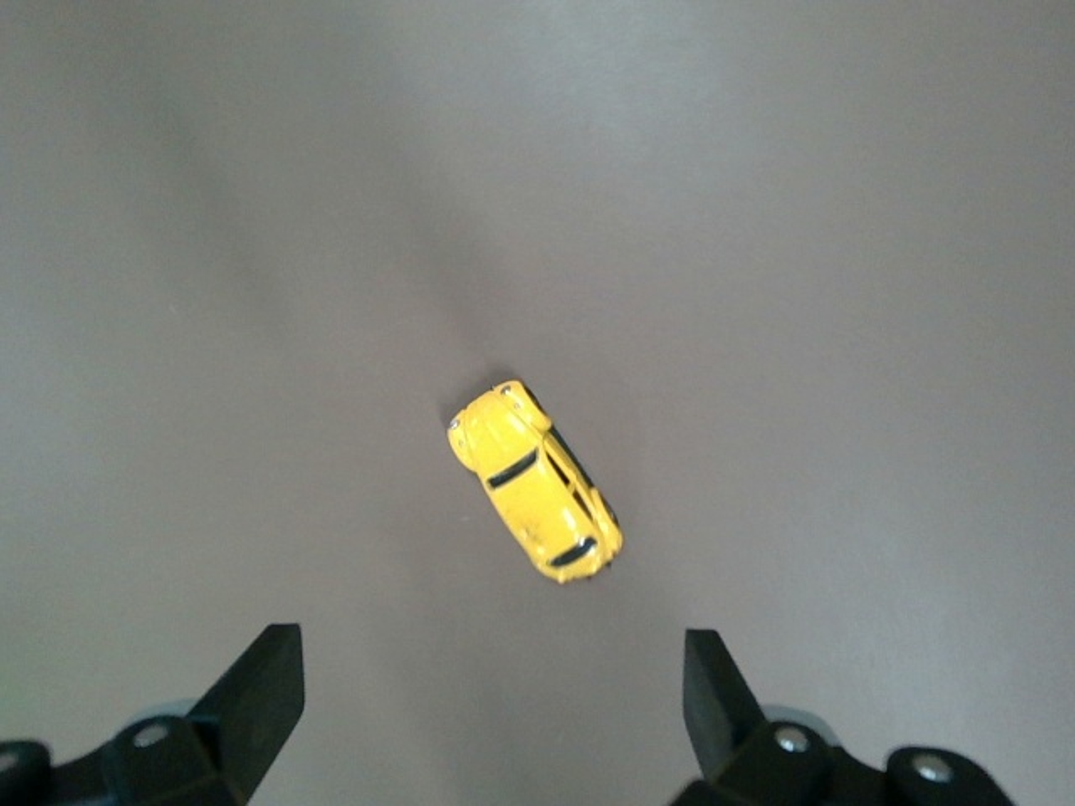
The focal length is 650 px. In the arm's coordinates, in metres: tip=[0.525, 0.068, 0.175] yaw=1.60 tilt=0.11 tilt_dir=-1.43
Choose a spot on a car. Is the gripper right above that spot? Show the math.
Car: at (533, 481)
Spot straight below the gripper: (547, 495)
Offset right in the image ≈ -0.007 m
Offset up in the image ≈ 0.007 m
Image right, in the arm's axes = (cos(yaw), sin(yaw)) = (cos(1.60), sin(1.60)) = (-0.029, 1.000)
Image up, in the arm's axes = (-sin(yaw), cos(yaw)) = (-1.000, -0.029)
Move = offset right × image right + offset up × image up = -0.007 × (-0.029, 1.000) + 0.007 × (-1.000, -0.029) = (-0.007, -0.007) m
New position = tip + move = (0.525, 0.068) + (-0.007, -0.007) = (0.518, 0.061) m
Distance to move = √((-0.007)² + (-0.007)²) = 0.010 m
Lined up (within 0.02 m)? 0.010 < 0.02, so yes
